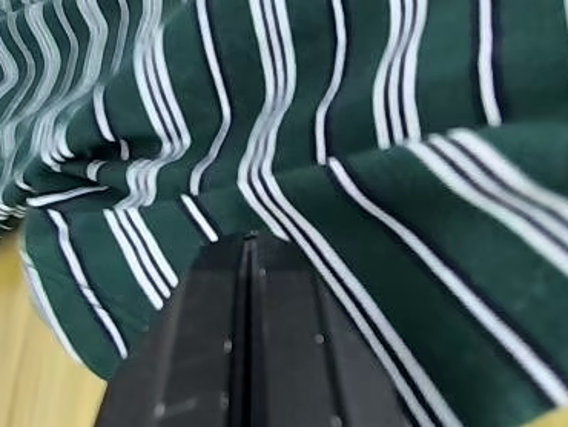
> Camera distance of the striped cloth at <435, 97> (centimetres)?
12.2 cm.
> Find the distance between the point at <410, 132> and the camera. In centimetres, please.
12.0 cm.
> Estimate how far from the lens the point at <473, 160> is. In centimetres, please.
10.6 cm.
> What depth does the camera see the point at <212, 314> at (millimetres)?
70 mm.
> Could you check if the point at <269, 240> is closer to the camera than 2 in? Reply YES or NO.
NO.
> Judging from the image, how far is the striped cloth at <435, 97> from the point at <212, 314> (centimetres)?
8.4 cm.
